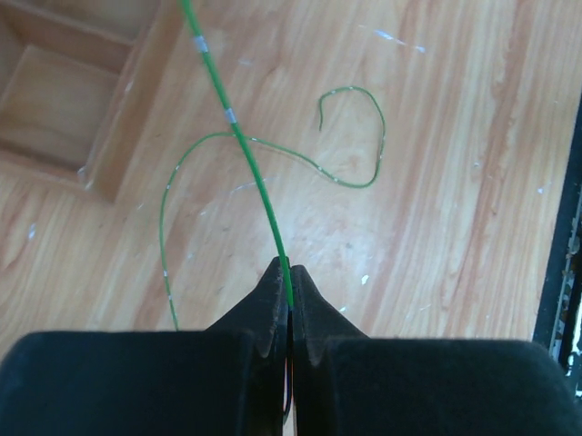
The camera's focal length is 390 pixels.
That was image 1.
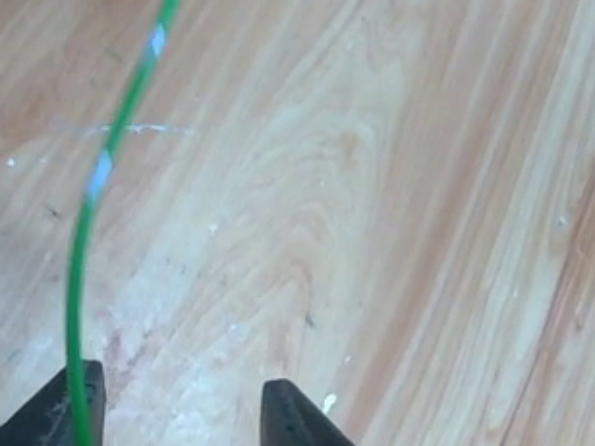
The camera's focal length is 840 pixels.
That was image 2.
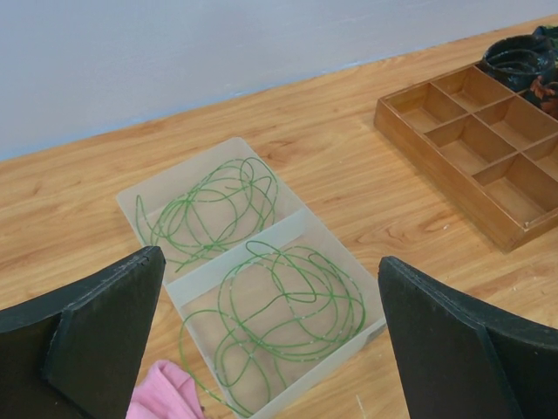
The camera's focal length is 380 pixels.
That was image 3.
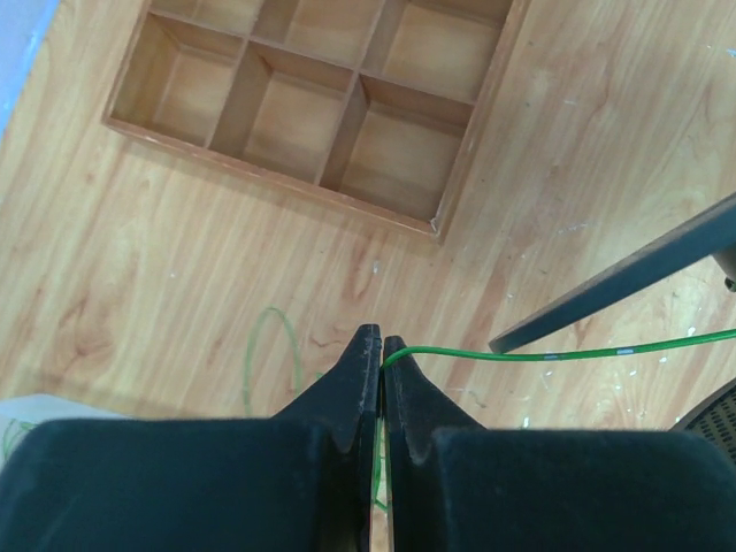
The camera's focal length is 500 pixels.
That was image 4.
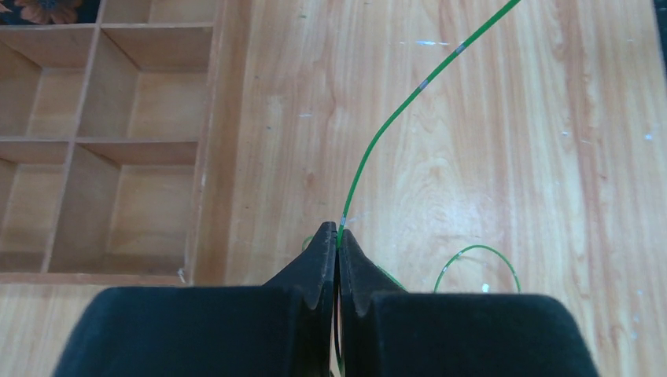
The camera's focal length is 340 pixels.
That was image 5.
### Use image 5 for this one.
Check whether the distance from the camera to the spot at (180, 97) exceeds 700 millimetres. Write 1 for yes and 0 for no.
0

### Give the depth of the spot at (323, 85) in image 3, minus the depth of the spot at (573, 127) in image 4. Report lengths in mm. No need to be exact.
297 millimetres

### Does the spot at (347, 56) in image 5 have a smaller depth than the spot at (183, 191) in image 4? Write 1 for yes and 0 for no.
1

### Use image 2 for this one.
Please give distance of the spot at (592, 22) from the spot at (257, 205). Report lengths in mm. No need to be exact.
About 187 millimetres

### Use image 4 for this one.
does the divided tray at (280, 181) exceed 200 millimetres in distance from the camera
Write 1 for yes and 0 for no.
1

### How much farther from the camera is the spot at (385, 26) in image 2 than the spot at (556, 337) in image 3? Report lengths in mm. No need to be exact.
233 millimetres

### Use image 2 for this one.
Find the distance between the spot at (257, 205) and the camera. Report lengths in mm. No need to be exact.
About 261 millimetres

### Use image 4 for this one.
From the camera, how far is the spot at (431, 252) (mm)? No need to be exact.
About 360 millimetres

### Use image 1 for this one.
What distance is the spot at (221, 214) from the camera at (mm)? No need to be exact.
About 266 millimetres

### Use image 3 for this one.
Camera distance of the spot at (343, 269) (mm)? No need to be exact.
About 405 millimetres

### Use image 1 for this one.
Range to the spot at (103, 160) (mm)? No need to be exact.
About 215 millimetres

